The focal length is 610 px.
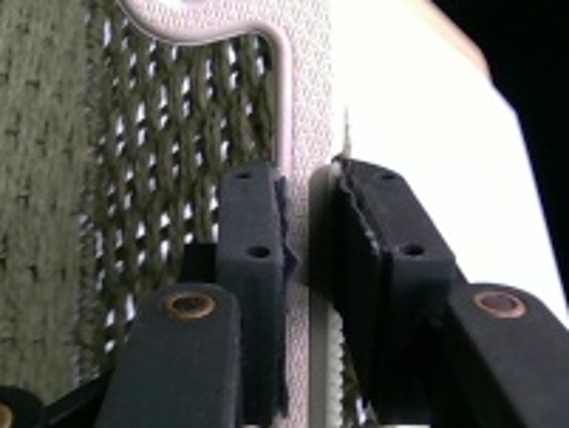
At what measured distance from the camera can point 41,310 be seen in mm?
204

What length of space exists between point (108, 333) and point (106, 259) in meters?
0.03

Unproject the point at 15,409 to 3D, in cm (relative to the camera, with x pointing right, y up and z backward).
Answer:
(-2.7, -2.0, -6.1)

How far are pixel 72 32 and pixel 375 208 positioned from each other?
0.21 m

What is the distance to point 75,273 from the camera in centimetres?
21.9

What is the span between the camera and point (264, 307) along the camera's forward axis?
80 millimetres

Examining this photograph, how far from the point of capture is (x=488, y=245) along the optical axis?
58.0 centimetres

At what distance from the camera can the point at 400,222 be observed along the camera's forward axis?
0.09 meters

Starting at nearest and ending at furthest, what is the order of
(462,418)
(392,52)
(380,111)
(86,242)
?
(462,418)
(86,242)
(380,111)
(392,52)

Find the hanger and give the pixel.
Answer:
[301, 58]

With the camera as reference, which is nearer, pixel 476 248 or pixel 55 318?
pixel 55 318

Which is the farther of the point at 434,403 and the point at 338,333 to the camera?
the point at 338,333

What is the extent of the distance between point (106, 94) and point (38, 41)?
3.3 centimetres

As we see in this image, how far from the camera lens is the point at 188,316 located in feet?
0.24

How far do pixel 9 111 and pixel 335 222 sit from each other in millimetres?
163

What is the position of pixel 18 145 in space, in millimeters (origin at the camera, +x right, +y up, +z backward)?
(-96, 24, -217)

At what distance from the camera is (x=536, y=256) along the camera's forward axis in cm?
70.3

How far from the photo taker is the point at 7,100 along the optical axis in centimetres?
21.8
